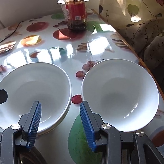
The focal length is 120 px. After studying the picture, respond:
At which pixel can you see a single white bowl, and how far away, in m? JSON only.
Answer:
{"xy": [120, 95], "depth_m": 0.183}

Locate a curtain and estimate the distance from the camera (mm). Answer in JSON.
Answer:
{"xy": [144, 3], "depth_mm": 336}

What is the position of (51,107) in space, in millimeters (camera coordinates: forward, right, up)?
(157, -42, -36)

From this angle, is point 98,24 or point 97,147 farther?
point 98,24

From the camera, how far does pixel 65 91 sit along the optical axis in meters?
0.145

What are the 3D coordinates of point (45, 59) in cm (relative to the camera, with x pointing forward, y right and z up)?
(27.2, -8.9, 5.6)

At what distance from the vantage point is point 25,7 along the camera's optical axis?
42.3cm

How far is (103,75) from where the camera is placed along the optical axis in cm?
17.4

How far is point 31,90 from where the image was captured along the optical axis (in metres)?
0.164

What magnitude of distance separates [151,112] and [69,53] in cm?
22.7

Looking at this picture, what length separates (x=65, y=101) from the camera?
14.3cm

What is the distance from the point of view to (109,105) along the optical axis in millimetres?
182

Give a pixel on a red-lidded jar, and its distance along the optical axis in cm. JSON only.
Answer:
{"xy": [76, 10], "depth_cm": 28.4}

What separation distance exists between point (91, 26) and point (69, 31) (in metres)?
0.082

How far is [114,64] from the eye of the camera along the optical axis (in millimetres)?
175

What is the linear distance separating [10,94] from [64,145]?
0.113 m

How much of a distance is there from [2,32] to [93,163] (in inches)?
22.81

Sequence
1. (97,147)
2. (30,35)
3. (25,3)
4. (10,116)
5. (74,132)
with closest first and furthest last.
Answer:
(97,147), (10,116), (74,132), (30,35), (25,3)

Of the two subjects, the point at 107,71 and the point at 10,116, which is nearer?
the point at 10,116

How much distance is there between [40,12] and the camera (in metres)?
0.468
